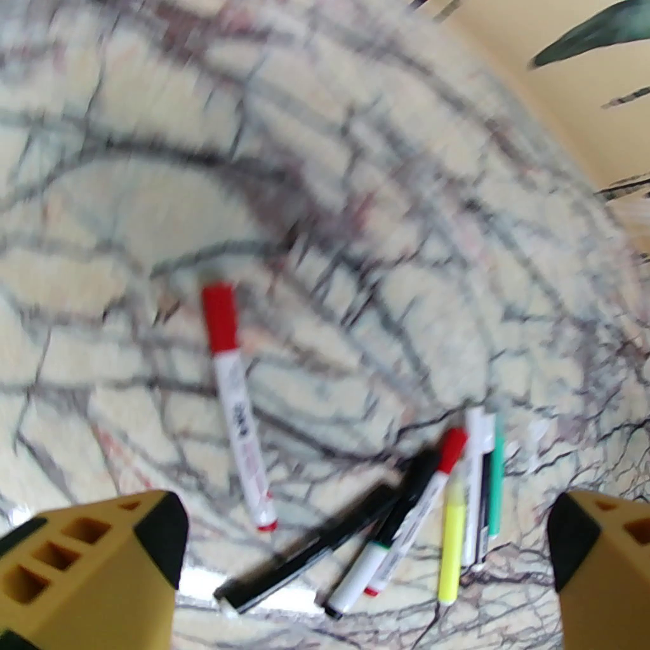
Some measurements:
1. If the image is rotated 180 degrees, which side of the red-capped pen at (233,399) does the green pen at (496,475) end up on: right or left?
left
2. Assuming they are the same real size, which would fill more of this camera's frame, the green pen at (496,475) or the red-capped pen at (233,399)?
the red-capped pen
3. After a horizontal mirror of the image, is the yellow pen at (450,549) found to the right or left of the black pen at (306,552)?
left
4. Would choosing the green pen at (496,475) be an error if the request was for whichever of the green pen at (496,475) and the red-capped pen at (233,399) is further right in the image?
no
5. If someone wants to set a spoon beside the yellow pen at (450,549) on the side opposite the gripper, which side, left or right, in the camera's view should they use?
right
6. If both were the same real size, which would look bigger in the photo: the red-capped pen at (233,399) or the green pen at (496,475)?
the red-capped pen
